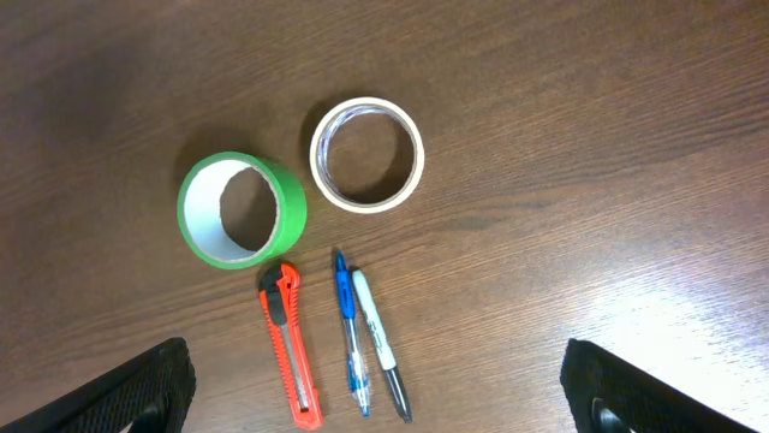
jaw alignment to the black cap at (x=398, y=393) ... Right by 1 cm, down by 20 cm
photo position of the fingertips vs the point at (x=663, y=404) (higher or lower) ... Higher
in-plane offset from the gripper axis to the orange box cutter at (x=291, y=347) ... Left by 8 cm, down by 18 cm
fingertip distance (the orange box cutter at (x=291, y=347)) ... 28 cm
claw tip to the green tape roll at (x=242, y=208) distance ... 29 cm
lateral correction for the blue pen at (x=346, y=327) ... Left
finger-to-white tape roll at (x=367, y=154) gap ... 25 cm
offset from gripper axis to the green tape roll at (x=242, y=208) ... Left by 13 cm, down by 7 cm
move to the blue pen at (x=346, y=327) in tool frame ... Left by 3 cm, down by 16 cm, forward by 19 cm
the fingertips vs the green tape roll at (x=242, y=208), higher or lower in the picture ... Lower
